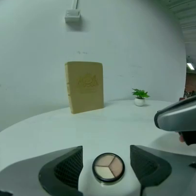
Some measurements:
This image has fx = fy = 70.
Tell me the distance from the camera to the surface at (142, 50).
around 20.4 in

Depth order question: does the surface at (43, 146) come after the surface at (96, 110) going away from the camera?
no

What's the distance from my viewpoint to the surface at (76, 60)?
around 16.6 in

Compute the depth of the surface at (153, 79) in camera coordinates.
around 23.8 in

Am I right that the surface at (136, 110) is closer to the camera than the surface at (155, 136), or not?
no

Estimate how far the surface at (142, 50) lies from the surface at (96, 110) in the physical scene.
around 25.1 in

